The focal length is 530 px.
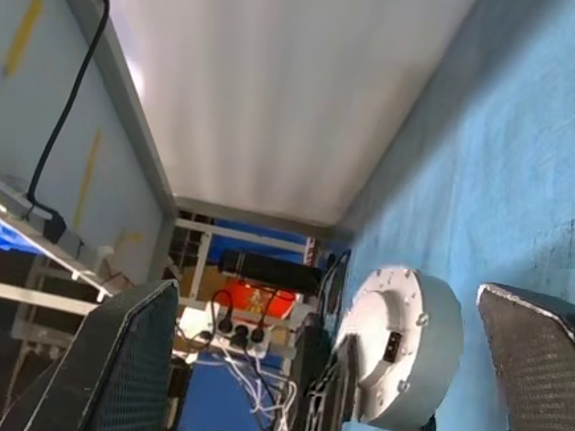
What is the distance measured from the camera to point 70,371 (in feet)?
0.220

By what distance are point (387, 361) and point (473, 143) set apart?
0.811 feet

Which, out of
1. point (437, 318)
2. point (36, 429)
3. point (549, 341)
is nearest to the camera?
point (36, 429)

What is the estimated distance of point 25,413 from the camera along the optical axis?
0.202 feet

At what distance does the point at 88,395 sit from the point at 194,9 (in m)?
0.607

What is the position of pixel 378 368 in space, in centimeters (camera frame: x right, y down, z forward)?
(4.6, 7.8, 26.0)

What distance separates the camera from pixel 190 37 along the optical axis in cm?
65.5

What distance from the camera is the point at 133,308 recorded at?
8.2cm

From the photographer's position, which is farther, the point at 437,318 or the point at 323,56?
the point at 323,56

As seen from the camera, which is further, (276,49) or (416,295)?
(276,49)

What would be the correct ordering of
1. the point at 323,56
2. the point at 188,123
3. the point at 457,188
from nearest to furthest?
1. the point at 457,188
2. the point at 323,56
3. the point at 188,123

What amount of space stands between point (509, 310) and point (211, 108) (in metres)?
0.740

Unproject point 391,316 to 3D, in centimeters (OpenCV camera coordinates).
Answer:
(5.4, 5.2, 26.7)

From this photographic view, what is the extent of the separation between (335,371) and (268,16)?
1.440ft

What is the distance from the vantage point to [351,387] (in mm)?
278

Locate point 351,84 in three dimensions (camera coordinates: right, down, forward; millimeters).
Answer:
(84, -169, 691)

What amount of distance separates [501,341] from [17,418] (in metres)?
0.083

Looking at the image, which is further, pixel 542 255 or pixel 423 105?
pixel 423 105

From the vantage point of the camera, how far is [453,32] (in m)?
0.570

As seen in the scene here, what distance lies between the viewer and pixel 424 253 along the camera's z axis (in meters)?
0.495

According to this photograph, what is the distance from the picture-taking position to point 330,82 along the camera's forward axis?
0.696 m

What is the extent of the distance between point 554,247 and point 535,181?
0.056 meters

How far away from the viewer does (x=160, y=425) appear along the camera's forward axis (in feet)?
0.295
